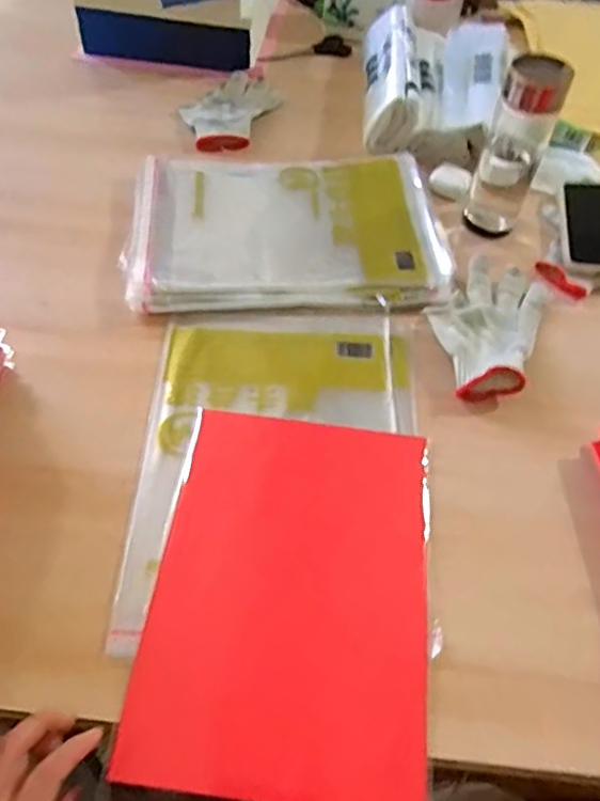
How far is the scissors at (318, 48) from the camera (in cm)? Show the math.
Edges: (260, 58), (352, 52)
True size across the line of sight ≈ 14.7 cm
Size in pixels = √((352 - 260)² + (58 - 52)²) = 92 px
Focal length ≈ 620 px
Distance = focal length · true size / size in pixels = 620 · 14.7 / 92 = 99.1 cm
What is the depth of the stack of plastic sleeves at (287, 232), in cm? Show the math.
Edges: (119, 257), (451, 255)
True size across the line of sight ≈ 38.7 cm
Size in pixels = √((451 - 119)² + (257 - 255)²) = 332 px
Distance = focal length · true size / size in pixels = 620 · 38.7 / 332 = 72.3 cm
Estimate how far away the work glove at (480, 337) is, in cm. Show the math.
Edges: (479, 255), (479, 401)
True size across the line of sight ≈ 15.0 cm
Size in pixels = 401 - 255 = 146 px
Distance = focal length · true size / size in pixels = 620 · 15.0 / 146 = 63.7 cm
